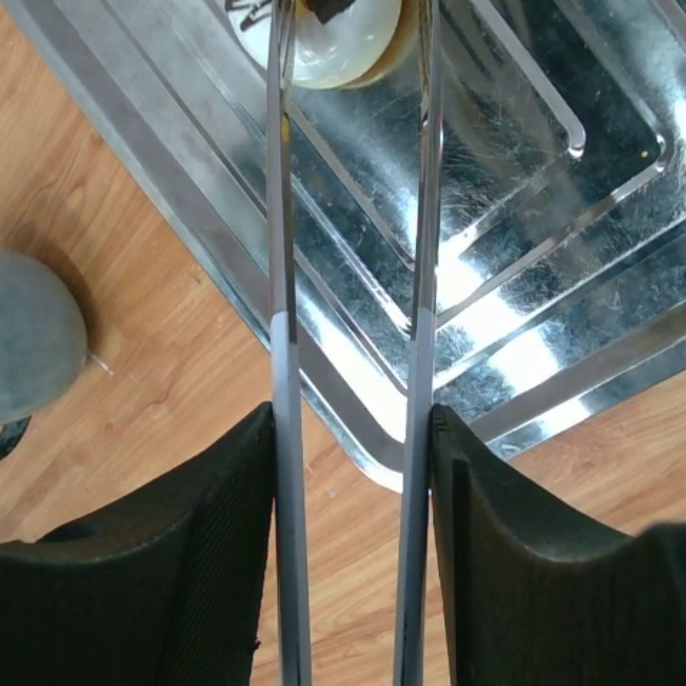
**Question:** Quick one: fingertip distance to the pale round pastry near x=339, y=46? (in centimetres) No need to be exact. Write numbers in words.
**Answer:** Fifteen centimetres

